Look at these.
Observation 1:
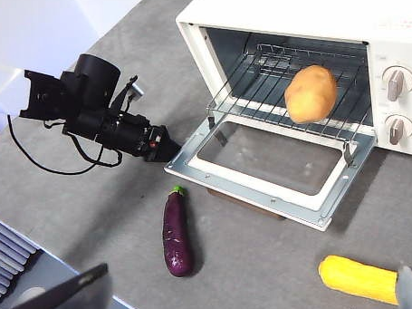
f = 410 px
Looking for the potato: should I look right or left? right
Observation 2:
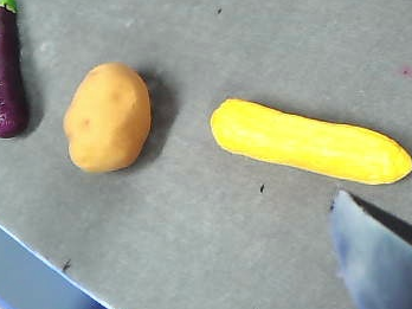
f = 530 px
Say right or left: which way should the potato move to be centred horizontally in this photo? right
